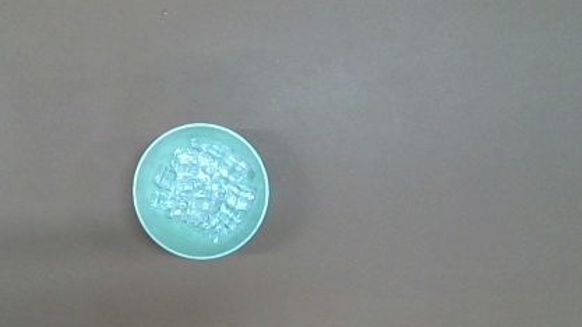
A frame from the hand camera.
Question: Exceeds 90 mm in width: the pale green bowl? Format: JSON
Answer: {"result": true}

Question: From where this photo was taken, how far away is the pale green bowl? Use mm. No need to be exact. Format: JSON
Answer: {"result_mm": 555}

